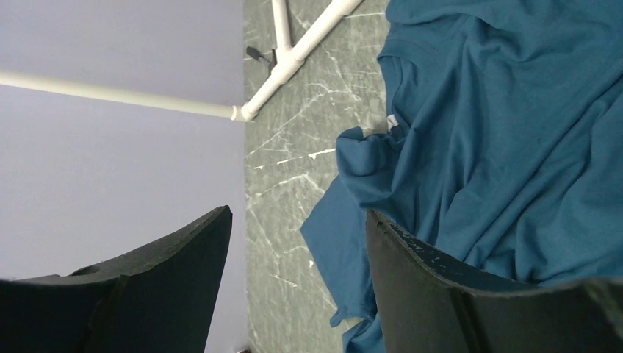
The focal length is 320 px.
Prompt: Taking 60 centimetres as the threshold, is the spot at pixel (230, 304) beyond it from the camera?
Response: yes

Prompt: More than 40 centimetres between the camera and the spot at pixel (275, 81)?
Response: yes

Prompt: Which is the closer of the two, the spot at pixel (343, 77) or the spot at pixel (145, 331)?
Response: the spot at pixel (145, 331)

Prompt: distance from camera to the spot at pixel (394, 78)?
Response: 38.1 centimetres

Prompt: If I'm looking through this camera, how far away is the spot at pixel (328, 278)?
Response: 48.1 centimetres

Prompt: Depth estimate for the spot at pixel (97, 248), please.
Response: 59.6 centimetres

